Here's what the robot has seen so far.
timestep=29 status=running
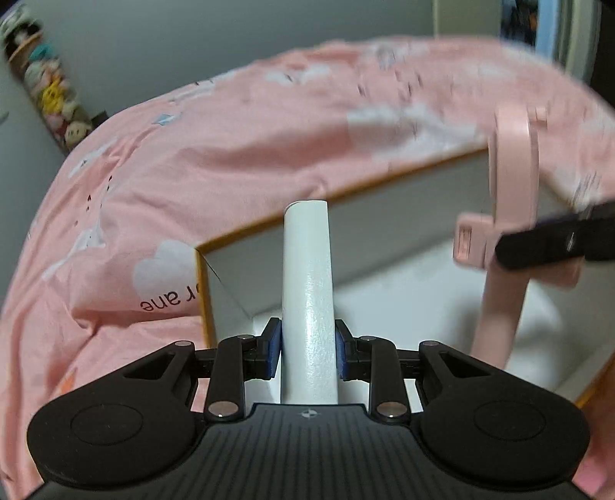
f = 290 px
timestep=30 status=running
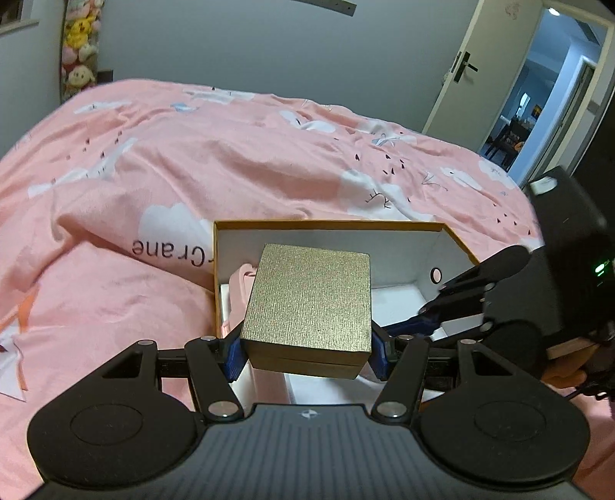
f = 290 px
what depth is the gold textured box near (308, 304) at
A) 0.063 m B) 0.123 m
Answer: B)
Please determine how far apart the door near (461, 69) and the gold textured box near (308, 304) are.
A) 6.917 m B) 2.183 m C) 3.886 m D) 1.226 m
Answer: B)
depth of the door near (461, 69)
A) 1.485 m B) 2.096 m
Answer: A)
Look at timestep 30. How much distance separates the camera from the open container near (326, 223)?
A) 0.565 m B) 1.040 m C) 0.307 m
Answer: C)
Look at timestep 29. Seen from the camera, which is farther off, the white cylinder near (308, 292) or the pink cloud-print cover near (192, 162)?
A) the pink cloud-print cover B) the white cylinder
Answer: A)
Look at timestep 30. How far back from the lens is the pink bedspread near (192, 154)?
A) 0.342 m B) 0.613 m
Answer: A)
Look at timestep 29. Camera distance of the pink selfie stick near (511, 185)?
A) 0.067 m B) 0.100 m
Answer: B)
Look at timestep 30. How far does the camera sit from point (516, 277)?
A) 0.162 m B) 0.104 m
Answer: A)
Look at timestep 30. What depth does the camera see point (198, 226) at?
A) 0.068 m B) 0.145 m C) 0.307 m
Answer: C)
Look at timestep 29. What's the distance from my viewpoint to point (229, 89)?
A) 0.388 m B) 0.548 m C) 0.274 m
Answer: B)
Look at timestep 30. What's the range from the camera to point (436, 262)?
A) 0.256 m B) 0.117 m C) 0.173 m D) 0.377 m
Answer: D)
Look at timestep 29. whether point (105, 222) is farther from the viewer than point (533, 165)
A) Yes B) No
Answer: A)
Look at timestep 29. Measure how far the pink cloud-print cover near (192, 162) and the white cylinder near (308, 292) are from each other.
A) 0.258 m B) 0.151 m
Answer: A)
